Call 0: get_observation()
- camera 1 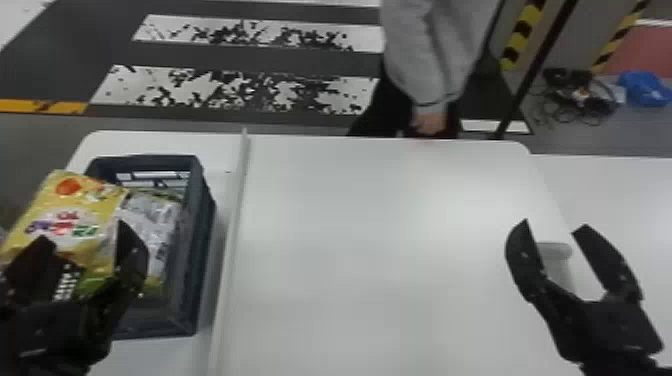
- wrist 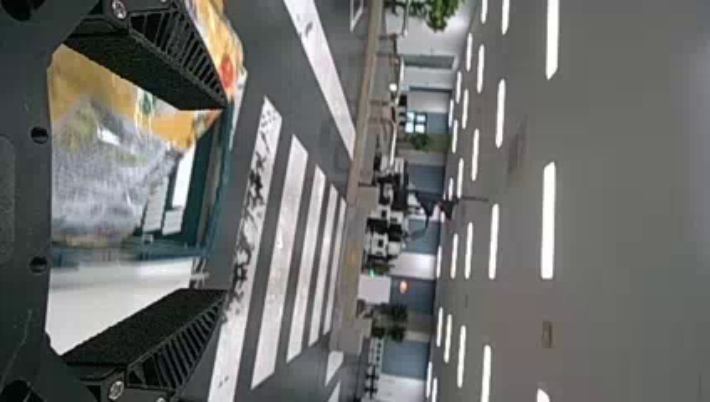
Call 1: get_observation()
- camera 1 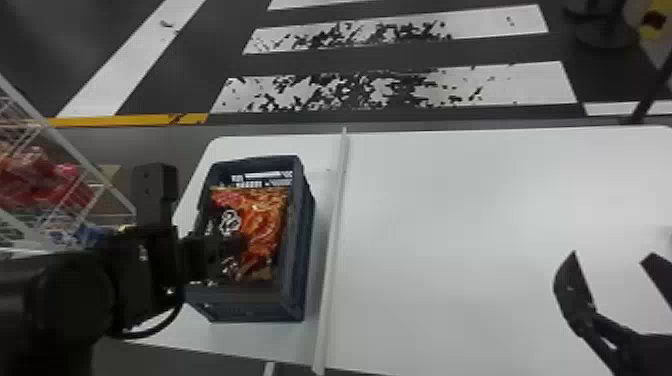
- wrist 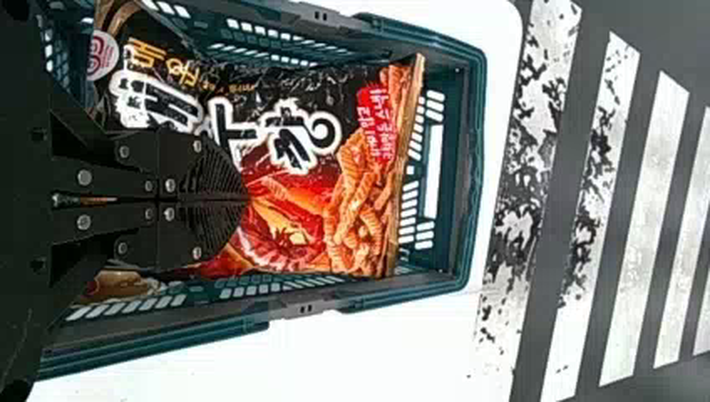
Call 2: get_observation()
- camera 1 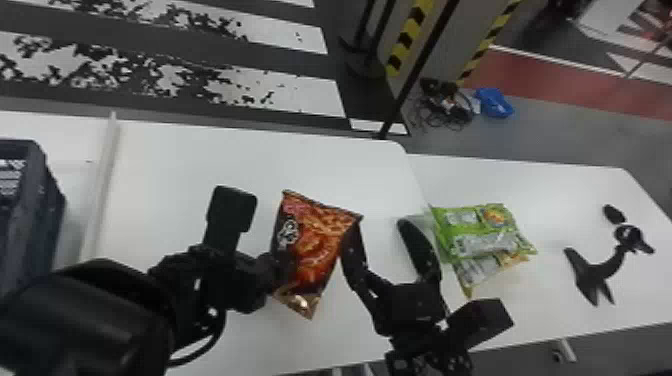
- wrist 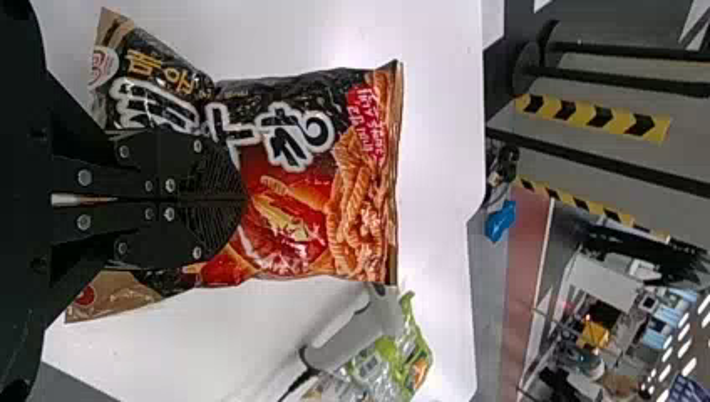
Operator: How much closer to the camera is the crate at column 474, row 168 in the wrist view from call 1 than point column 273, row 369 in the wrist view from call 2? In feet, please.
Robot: 0.5 feet
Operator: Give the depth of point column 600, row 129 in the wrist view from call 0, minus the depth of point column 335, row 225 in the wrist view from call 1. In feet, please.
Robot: 9.5 feet
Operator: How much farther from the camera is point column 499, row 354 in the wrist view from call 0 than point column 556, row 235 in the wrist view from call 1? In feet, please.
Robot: 10.6 feet
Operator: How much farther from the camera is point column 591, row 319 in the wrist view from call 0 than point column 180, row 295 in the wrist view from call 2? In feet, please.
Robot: 8.5 feet
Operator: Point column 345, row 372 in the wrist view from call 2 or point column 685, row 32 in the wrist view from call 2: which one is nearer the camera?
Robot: Point column 345, row 372 in the wrist view from call 2
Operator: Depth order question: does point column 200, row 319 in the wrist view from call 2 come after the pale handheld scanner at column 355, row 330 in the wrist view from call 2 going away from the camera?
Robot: No
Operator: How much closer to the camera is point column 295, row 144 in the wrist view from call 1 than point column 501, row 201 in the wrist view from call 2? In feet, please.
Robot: 7.7 feet
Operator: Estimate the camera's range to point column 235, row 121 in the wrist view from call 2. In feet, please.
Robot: 0.8 feet
